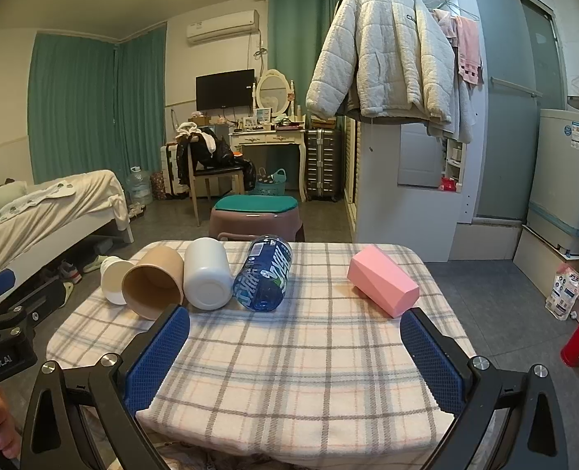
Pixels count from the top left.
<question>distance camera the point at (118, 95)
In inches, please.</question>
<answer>106.1 inches.</answer>
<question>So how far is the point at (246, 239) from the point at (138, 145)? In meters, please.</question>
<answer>3.232 meters.</answer>
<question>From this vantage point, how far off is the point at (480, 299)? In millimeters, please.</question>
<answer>997 millimeters.</answer>
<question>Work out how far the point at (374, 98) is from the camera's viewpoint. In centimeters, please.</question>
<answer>86.1 centimeters.</answer>
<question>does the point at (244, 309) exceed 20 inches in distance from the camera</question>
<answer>No.</answer>
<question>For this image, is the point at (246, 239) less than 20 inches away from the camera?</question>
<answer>No.</answer>
